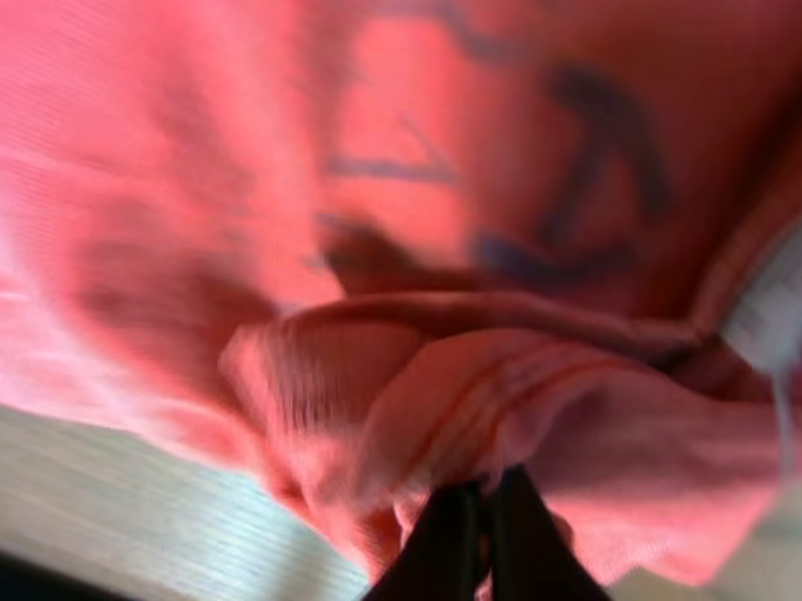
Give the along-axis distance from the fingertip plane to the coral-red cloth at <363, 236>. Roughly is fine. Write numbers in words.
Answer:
Seven centimetres
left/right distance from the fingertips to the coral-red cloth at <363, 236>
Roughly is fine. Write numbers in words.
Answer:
Three centimetres left
